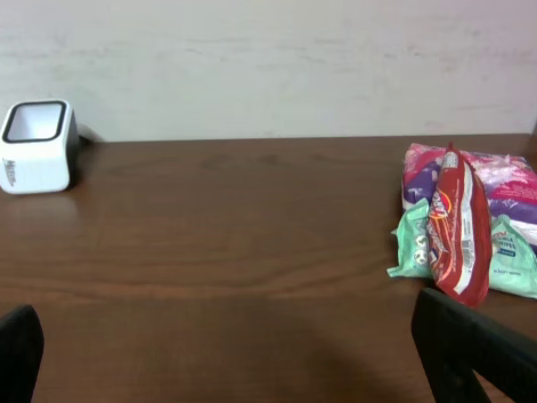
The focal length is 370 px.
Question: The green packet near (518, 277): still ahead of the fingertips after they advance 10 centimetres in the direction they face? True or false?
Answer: true

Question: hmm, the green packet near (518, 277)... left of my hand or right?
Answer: right

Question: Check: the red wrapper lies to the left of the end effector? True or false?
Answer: false

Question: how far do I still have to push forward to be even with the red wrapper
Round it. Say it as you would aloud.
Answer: twenty centimetres

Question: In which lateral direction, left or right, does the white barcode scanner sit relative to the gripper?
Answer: left

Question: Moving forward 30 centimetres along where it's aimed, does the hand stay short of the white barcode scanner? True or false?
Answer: true

